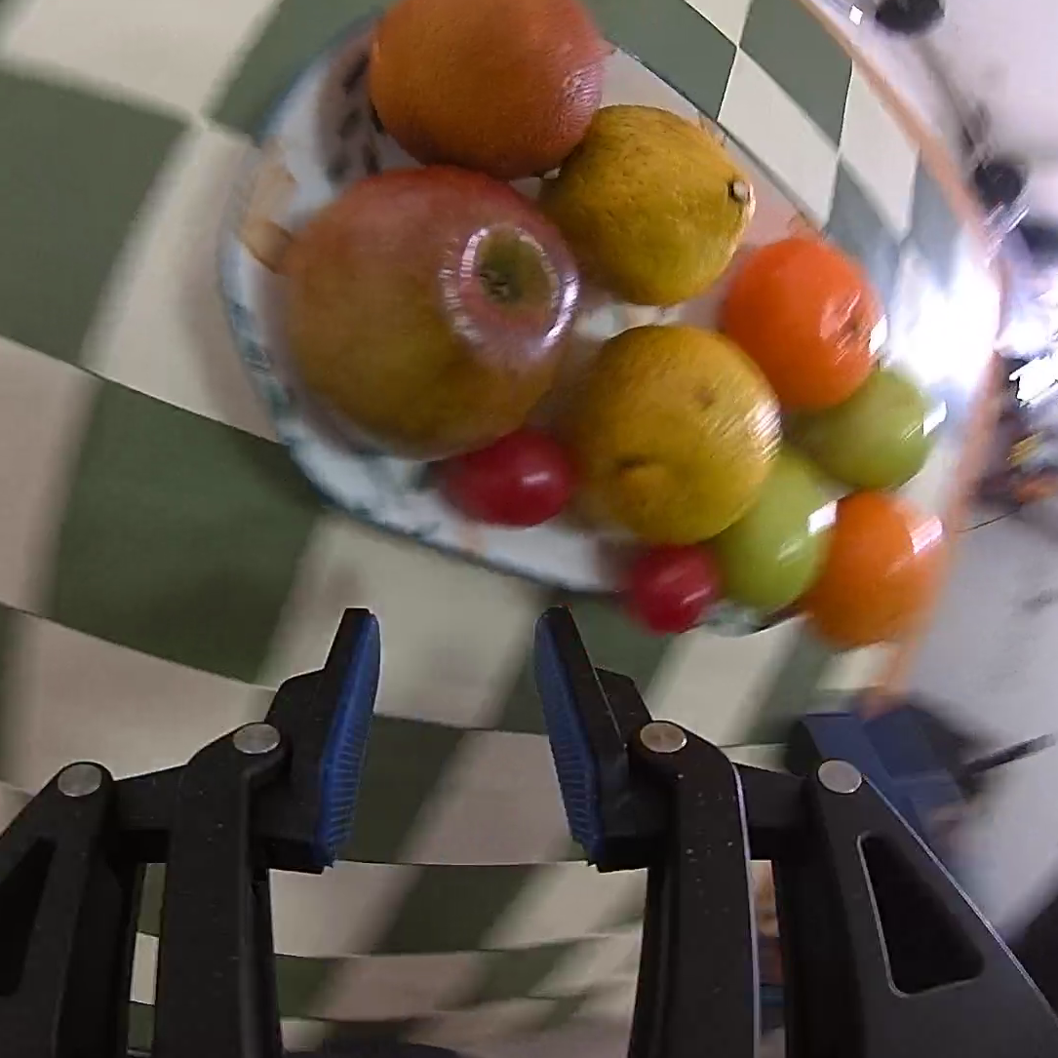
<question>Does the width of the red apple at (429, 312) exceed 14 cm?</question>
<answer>no</answer>
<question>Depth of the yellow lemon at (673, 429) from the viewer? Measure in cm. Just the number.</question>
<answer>14.8</answer>
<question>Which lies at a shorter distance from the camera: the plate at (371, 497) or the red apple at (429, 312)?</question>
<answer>red apple</answer>
